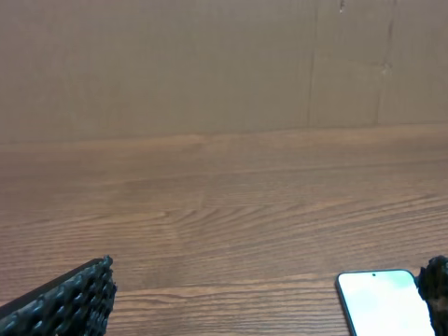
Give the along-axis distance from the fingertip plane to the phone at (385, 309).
113 millimetres
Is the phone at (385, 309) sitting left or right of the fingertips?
right
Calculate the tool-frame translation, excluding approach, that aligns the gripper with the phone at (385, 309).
right by 112 millimetres, down by 156 millimetres
